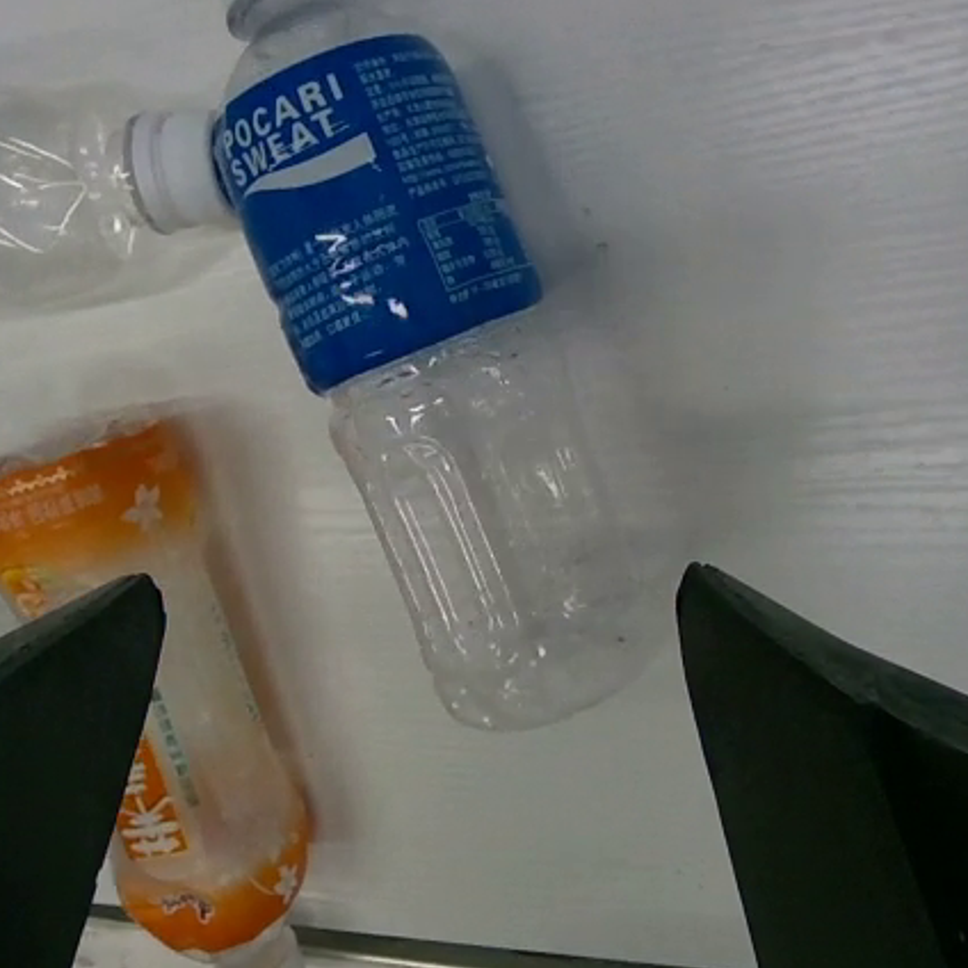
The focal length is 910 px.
Relative to the jaws, the side-to-side position of the orange bottle is 10.0 cm to the left.
